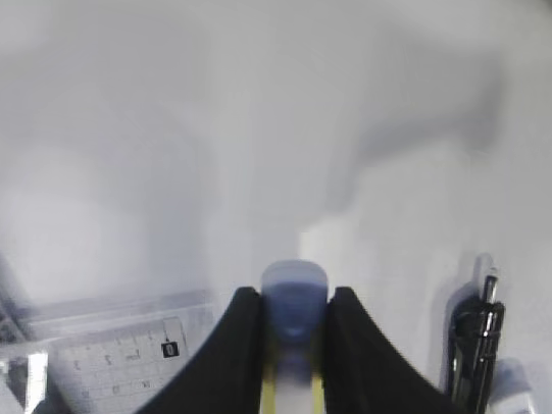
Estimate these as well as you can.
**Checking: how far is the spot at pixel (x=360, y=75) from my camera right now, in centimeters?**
Roughly 14.8 centimeters from the viewpoint.

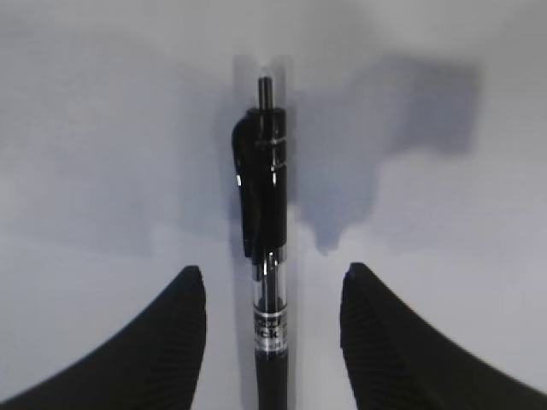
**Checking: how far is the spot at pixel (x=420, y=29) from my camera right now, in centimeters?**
Roughly 12.0 centimeters from the viewpoint.

